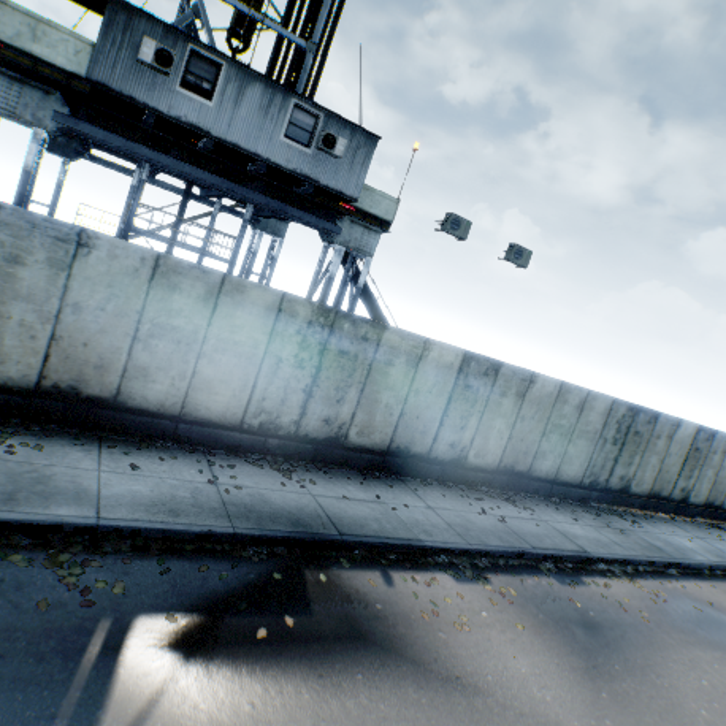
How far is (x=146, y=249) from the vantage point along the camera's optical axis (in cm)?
868

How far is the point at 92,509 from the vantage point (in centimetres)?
691

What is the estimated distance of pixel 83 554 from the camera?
6325 millimetres

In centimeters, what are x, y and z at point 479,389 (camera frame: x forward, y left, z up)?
(1302, -297, -64)

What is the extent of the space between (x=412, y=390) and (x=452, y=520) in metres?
2.99

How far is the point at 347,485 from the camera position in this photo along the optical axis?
10857 mm

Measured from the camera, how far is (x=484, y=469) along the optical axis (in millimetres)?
13892

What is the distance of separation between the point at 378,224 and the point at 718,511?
683 inches

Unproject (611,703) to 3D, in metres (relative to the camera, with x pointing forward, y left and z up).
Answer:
(7.21, -3.37, -4.60)

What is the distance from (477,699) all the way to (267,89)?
12722 millimetres

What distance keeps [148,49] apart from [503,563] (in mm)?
12953

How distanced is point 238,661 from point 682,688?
23.1ft

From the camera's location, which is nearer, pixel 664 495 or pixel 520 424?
pixel 520 424

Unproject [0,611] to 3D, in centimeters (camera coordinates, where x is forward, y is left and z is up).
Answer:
(513, 359, -245)

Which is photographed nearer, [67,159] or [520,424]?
[520,424]

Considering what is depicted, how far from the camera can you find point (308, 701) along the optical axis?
213 inches

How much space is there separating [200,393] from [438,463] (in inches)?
249

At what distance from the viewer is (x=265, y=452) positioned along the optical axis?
35.2ft

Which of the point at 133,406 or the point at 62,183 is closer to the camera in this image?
the point at 133,406

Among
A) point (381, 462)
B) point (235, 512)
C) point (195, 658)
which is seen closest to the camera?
point (195, 658)

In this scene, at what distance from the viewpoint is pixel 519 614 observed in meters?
8.63

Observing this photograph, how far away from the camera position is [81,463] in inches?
313

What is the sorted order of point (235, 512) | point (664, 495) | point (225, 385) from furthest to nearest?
point (664, 495) → point (225, 385) → point (235, 512)
